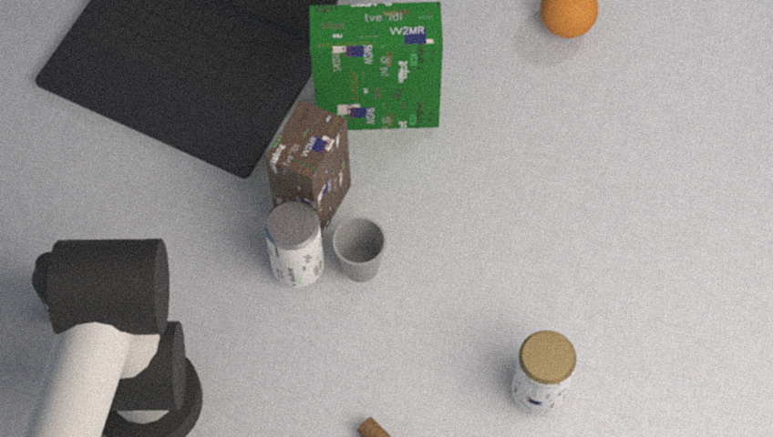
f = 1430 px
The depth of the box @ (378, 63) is 5.7ft.
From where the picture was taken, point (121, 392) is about 5.2ft away.
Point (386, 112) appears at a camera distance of 6.1ft.
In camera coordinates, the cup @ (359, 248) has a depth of 5.9ft.
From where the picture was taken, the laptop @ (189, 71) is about 6.3ft away.
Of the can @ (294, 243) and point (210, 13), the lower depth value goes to the can @ (294, 243).
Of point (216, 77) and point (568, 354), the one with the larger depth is point (216, 77).
